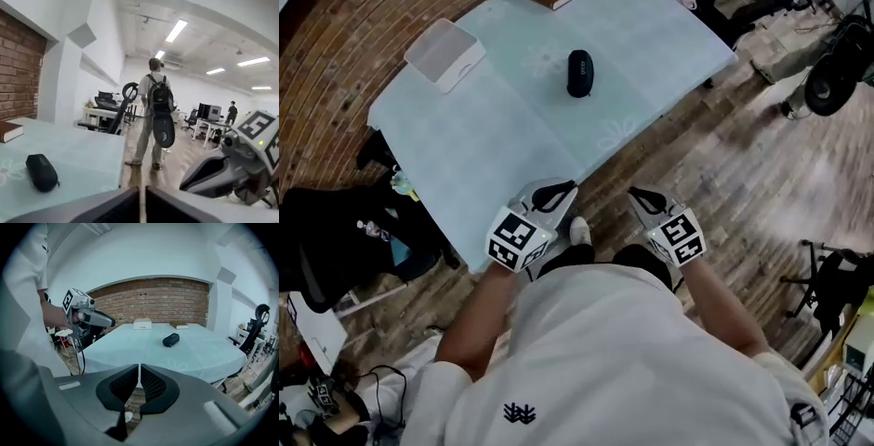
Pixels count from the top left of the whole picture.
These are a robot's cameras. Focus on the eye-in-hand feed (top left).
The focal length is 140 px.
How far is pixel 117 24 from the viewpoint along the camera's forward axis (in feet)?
11.290

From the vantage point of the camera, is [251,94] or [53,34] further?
[251,94]

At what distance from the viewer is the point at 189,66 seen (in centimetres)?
542.8

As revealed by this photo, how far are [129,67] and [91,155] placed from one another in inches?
215.23

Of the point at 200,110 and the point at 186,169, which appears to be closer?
the point at 186,169

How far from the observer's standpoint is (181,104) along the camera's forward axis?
17.716ft

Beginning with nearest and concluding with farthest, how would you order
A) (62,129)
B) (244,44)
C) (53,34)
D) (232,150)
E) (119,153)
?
(232,150)
(119,153)
(62,129)
(53,34)
(244,44)

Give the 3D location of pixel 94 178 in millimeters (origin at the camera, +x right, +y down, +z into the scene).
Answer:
(-146, 216, 400)

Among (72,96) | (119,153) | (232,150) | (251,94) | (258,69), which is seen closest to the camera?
(232,150)

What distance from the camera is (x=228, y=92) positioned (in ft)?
17.353

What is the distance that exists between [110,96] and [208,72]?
4452 millimetres

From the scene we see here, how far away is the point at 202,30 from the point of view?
11.070 ft

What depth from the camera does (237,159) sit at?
18.4 centimetres

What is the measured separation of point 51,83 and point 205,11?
178.8cm

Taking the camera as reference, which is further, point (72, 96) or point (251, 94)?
point (251, 94)

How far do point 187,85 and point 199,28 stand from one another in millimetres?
2452

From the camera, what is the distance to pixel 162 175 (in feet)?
6.246

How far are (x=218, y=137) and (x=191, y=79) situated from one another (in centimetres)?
254.3

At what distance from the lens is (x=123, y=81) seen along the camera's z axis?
18.443 feet

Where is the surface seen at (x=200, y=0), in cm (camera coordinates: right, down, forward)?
(65.3, -122.9, 122.2)

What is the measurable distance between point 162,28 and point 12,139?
435.8 cm

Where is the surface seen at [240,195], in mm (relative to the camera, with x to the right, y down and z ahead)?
(179, 145, 185)

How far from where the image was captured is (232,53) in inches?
157.91
